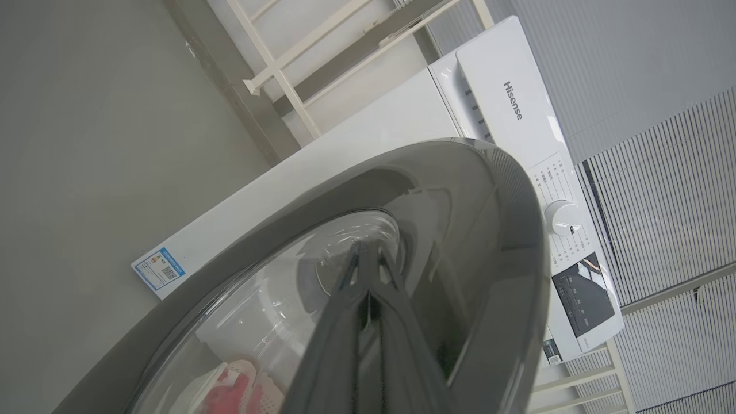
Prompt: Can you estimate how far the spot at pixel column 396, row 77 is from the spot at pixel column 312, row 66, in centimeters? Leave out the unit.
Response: 35.6

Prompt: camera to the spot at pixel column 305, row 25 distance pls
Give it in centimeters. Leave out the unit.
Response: 106.9

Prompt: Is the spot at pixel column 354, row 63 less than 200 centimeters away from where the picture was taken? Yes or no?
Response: yes

